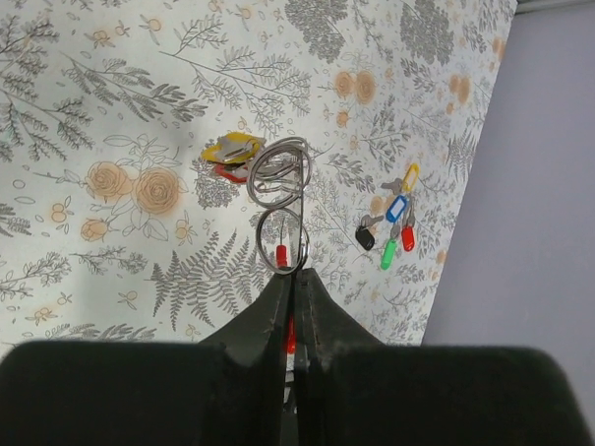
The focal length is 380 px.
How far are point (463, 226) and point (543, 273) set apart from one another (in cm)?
16.7

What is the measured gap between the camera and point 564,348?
2.093ft

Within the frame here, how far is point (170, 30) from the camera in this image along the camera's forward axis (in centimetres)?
30.0

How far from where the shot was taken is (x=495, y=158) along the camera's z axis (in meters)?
0.761

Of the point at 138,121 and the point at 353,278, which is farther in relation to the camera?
the point at 353,278

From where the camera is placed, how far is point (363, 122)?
0.485 m

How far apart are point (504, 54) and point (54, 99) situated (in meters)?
0.824

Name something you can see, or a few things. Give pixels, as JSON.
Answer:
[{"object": "red tag", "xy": [230, 172]}]

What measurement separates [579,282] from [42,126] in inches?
30.48

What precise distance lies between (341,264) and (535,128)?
50.4cm

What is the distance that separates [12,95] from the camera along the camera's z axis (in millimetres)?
241

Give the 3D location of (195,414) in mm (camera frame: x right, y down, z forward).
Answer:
(-8, 15, 30)

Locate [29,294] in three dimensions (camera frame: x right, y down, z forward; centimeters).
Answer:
(-19.0, 5.1, 27.0)

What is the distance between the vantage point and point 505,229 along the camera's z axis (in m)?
0.727

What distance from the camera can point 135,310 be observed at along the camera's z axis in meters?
0.327

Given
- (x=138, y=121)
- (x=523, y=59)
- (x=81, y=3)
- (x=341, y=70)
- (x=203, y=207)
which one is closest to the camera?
(x=81, y=3)

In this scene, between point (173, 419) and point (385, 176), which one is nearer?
point (173, 419)

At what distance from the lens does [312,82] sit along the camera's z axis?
0.413 meters
